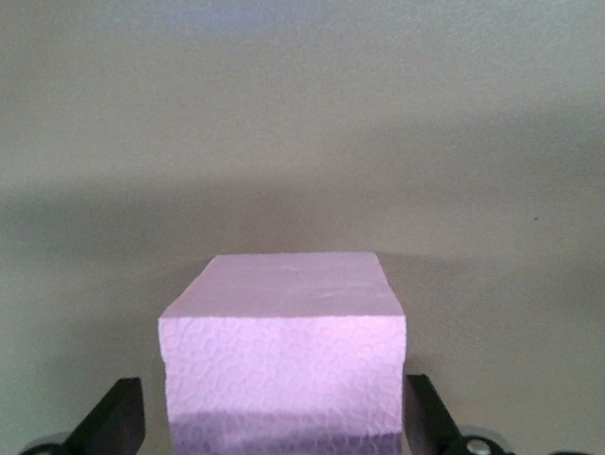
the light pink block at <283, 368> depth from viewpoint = 113 mm
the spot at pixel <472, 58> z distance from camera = 143 mm
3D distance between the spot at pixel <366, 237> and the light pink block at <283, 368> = 65 mm
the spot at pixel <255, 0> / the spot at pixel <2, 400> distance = 188 mm
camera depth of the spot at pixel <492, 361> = 175 mm
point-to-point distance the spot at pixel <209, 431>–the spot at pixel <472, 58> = 136 mm
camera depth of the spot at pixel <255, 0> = 136 mm
